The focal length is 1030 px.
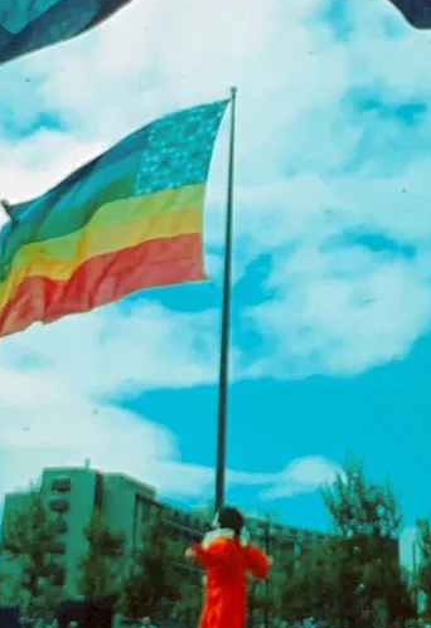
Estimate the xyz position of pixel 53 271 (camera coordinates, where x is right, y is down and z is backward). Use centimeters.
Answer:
(-233, -64, -1519)

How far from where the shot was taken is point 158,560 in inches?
2294

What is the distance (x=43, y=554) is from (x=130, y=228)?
43519 mm

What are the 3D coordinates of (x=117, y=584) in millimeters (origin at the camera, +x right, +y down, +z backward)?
(-5917, 16578, -66213)

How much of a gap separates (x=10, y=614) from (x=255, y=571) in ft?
118

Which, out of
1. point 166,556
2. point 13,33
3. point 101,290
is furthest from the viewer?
point 166,556

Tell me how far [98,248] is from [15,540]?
43.9m

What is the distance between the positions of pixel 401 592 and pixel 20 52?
33.9 meters

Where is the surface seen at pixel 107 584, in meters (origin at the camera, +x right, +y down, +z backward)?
(-6.08, 15.43, -61.68)

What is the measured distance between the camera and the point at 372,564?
127ft

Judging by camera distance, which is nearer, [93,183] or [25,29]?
[25,29]

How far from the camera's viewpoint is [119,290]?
14733 millimetres

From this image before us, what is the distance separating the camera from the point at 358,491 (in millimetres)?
39231

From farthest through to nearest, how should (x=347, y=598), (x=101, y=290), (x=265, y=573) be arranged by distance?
(x=347, y=598)
(x=101, y=290)
(x=265, y=573)

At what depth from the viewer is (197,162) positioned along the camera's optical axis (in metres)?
15.5

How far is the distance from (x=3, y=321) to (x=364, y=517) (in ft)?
87.5

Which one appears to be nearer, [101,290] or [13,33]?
[13,33]

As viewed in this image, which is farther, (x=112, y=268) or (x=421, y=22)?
(x=112, y=268)

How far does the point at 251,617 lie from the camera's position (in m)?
52.7

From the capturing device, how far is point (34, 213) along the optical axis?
51.4 feet

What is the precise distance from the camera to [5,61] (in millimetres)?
9586

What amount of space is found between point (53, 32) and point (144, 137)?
626cm

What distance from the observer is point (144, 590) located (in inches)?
2283
